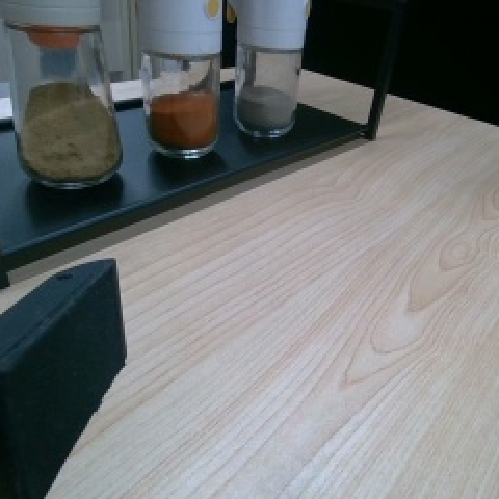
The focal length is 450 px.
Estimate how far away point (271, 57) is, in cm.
43.6
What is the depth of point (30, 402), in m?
0.064
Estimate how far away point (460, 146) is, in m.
0.556
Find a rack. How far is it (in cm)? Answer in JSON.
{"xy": [5, 221], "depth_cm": 30.5}
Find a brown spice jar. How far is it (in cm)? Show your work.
Pixel: (181, 111)
Opposite edges: (148, 120), (217, 120)
Size in the image = 217 − 148 = 69 px
Physical size ≈ 6.0 cm
Depth = focal length × physical size / size in the image = 450 × 6.0 / 69 = 39.1 cm
